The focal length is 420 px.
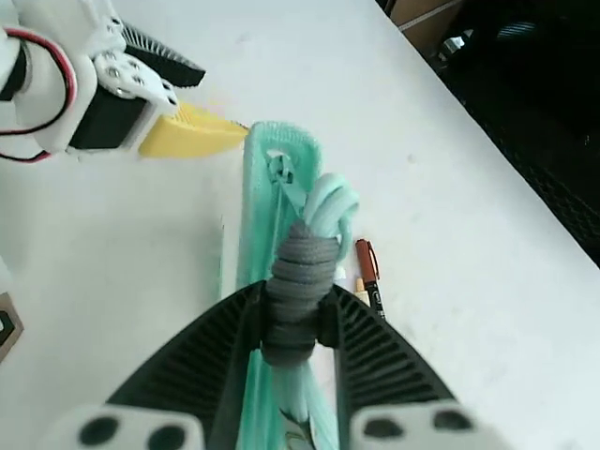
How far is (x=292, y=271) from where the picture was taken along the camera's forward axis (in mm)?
123

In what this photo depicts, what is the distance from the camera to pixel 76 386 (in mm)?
290

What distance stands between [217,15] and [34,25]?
1.085 feet

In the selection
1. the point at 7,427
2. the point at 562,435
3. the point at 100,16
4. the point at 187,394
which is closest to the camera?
the point at 187,394

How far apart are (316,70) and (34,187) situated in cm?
28.8

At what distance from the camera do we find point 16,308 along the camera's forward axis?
296 mm

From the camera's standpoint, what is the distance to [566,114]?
1.792 ft

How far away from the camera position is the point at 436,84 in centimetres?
49.7

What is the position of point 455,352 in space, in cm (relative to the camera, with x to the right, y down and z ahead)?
(13.1, 11.5, 38.1)

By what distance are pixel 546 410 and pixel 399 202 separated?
233 millimetres

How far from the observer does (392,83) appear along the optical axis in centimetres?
47.8

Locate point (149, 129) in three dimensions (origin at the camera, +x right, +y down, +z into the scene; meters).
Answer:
(-0.070, -0.042, 0.186)

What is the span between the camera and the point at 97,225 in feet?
1.088

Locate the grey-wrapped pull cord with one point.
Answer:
[297,272]

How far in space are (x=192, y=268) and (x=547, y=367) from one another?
1.122ft

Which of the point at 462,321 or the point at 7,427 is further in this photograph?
the point at 462,321

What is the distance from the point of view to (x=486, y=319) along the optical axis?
1.325 feet

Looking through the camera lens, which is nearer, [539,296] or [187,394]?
[187,394]
